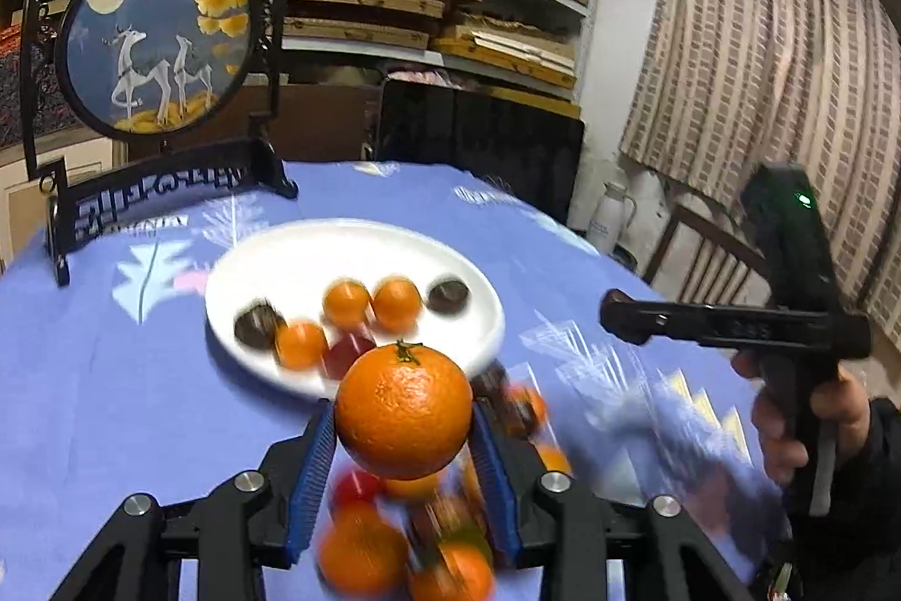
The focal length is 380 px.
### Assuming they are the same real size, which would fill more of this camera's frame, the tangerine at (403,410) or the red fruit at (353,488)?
the tangerine

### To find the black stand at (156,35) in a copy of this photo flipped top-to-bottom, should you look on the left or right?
left

